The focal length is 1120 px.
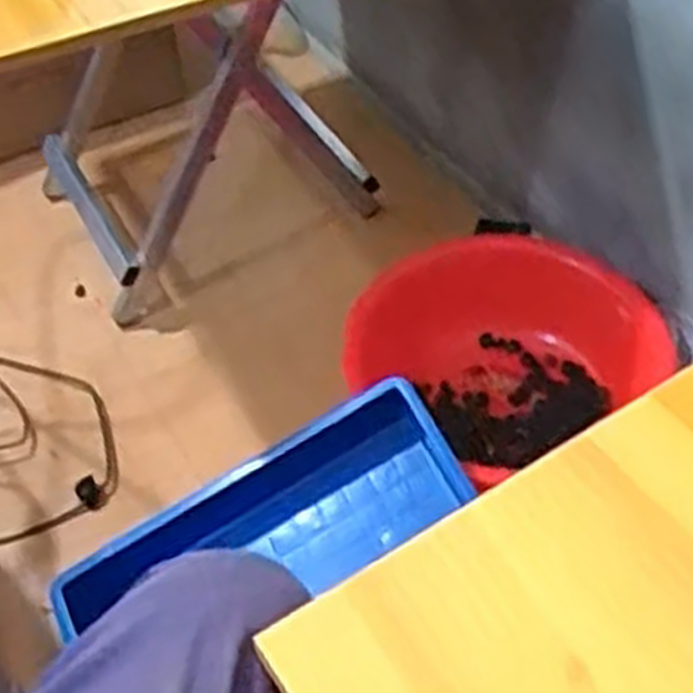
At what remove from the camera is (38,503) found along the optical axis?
1.16m

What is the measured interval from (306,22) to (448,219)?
61.7 centimetres

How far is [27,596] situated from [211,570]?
0.60 m

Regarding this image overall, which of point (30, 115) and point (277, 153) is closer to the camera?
point (30, 115)

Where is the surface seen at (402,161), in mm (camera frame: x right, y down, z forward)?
(84, -280, 1667)

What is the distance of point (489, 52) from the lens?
1431mm

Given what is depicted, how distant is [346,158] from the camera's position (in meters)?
1.39

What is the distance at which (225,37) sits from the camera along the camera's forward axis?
3.793ft

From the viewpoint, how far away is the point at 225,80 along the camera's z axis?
1261 millimetres

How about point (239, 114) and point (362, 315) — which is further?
point (239, 114)

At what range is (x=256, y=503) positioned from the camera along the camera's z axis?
103.1cm

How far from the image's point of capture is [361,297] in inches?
49.56

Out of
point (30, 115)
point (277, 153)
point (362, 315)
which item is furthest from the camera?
point (277, 153)

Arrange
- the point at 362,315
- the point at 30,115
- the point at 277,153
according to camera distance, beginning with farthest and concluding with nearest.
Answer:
1. the point at 277,153
2. the point at 30,115
3. the point at 362,315

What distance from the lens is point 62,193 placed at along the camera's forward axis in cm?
148.7

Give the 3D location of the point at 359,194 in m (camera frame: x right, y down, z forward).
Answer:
(0.017, -0.194, 1.414)

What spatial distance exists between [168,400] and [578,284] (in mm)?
481

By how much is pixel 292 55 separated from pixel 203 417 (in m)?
0.87

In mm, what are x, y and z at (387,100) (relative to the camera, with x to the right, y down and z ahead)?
(60, -356, 1591)

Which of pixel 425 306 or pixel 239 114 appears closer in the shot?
pixel 425 306

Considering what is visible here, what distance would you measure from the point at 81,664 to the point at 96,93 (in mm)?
1108

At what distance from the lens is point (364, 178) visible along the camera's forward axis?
1.39 m

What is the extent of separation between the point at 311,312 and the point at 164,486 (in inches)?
9.84
